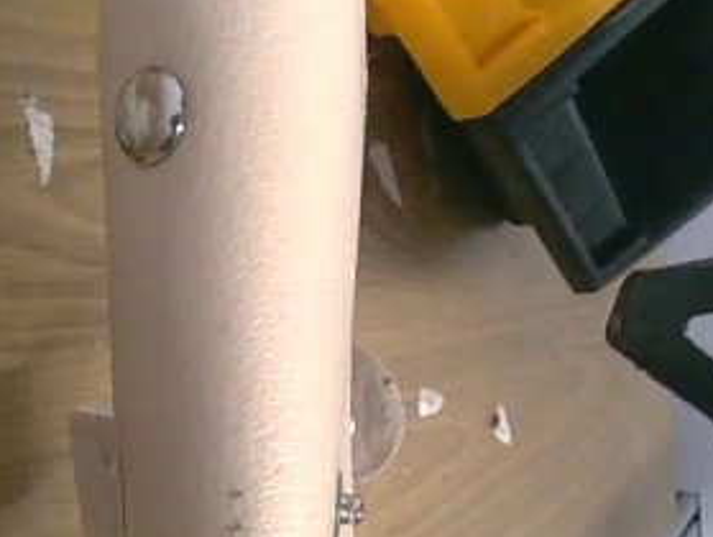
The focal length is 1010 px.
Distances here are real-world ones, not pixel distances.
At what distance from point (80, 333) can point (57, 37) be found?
50 mm

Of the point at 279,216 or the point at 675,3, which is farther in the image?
the point at 675,3

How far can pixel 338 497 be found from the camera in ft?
0.272

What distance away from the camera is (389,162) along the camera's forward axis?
11.46 inches

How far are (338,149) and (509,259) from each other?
12.21 inches

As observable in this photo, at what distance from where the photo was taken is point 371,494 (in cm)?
26.6

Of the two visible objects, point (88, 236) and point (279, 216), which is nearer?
point (279, 216)

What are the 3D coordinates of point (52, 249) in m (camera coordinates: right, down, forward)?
(-0.051, -0.003, 0.165)

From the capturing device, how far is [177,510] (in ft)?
0.244

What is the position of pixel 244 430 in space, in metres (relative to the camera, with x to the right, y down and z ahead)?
(-0.008, 0.012, 0.074)

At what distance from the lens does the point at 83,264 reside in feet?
0.564

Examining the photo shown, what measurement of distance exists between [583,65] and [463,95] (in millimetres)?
36

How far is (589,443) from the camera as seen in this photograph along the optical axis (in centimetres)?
46.9

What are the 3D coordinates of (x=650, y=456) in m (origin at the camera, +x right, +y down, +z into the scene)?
(0.168, 0.109, 0.591)

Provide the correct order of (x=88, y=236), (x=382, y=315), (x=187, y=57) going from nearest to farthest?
(x=187, y=57), (x=88, y=236), (x=382, y=315)

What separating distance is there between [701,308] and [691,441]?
54.1cm

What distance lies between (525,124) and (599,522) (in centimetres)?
26.8

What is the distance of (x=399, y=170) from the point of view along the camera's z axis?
11.74 inches

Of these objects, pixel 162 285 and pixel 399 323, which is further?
pixel 399 323

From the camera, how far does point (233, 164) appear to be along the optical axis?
72 mm

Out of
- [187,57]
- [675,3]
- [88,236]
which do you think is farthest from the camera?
[675,3]

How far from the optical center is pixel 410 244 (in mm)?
301

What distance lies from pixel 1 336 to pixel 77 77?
0.163ft
